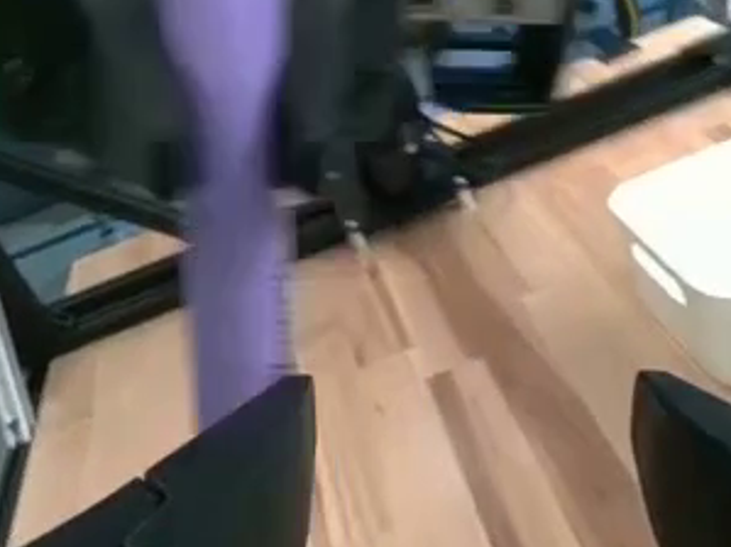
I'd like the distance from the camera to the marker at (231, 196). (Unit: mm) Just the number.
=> 120
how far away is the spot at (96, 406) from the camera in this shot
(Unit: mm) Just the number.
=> 672
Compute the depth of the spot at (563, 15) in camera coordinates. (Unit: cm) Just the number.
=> 19.2
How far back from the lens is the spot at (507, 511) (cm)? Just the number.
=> 45.1
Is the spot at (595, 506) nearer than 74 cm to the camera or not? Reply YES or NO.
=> YES.
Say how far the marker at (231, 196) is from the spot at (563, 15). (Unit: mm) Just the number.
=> 113
